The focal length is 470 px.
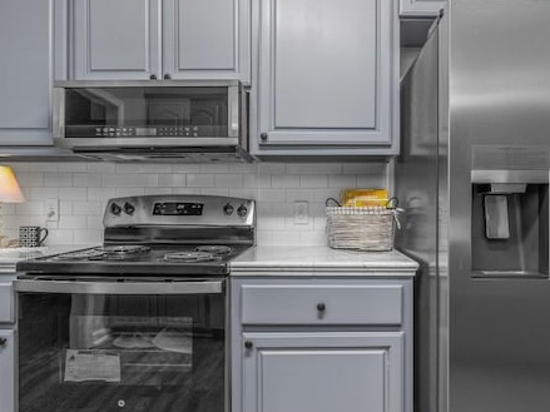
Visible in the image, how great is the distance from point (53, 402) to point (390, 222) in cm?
148

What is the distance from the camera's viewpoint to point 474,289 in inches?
55.9

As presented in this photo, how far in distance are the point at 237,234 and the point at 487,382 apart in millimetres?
1270

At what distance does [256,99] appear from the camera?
200 centimetres

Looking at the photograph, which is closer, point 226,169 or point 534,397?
point 534,397

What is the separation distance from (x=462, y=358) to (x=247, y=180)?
1337 millimetres

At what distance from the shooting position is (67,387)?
1.70 metres

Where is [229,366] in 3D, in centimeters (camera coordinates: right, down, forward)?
(-16, 58, 169)

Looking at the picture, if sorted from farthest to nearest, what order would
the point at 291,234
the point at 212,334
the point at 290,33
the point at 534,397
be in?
the point at 291,234 > the point at 290,33 > the point at 212,334 > the point at 534,397

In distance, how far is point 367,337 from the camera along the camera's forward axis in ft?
5.51

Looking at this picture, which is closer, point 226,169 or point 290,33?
point 290,33

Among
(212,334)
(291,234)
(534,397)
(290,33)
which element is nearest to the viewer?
(534,397)

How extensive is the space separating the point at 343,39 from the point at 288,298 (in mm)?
1102

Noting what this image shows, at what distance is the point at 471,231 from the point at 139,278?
3.72 ft

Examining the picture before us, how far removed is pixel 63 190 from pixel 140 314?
3.45 ft

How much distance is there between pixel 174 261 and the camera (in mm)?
1727

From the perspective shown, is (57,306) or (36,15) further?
(36,15)

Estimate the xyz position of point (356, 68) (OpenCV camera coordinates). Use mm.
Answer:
(344, -580, 1972)

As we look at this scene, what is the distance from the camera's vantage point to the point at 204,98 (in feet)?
6.25

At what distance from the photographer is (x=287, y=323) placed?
1.69 m

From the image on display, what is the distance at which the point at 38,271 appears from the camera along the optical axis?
1.72m

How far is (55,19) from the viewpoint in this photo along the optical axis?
203cm

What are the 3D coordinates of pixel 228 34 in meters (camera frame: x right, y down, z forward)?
(-0.20, -0.73, 2.00)
